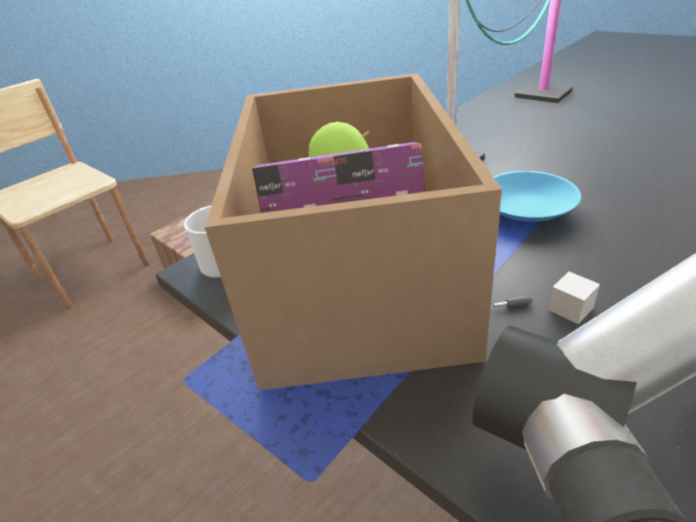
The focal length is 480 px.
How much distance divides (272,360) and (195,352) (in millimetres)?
1425

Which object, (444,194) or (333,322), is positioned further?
(333,322)

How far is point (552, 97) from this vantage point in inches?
45.74

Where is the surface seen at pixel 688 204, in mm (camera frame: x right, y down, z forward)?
(539, -89, 752)

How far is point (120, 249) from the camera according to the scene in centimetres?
249.7

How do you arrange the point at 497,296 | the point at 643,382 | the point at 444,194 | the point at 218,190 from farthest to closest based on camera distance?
1. the point at 497,296
2. the point at 218,190
3. the point at 444,194
4. the point at 643,382

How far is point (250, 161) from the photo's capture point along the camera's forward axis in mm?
605

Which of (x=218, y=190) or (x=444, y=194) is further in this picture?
(x=218, y=190)

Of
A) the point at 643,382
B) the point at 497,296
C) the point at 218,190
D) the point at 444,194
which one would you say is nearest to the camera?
the point at 643,382

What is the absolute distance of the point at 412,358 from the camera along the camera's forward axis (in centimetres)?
52.9

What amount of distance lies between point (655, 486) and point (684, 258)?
48.8 cm

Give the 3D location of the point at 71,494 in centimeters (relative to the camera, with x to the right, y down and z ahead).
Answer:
(-81.6, 69.0, 140.5)

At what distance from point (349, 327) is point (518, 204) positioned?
44.5cm

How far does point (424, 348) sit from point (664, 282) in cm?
24.3

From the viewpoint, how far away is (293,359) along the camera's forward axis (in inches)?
20.32

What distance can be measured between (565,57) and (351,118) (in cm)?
105.7

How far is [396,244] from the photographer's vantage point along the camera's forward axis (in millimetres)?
437

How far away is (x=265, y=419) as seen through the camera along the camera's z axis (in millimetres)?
508

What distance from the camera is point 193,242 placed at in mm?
700

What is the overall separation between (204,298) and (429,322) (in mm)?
350

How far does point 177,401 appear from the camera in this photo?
164.3 cm

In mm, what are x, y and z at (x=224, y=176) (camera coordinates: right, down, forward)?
(-129, -88, 493)
